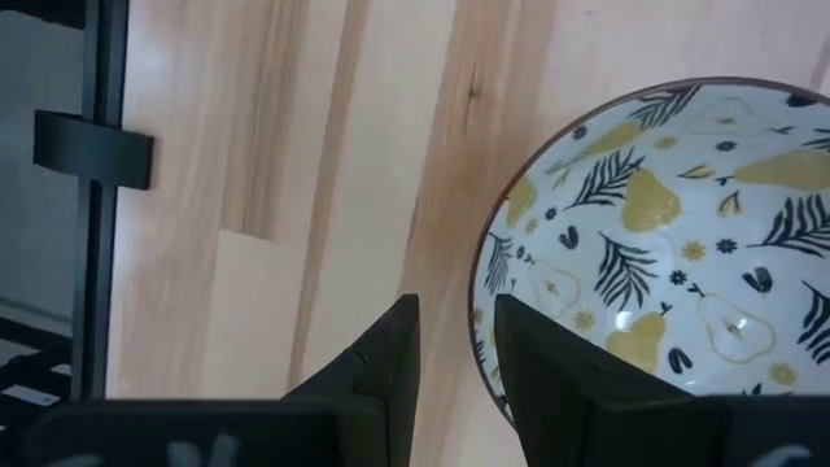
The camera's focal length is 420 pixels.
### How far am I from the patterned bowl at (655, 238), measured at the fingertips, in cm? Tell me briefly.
Looks like 9.4 centimetres.

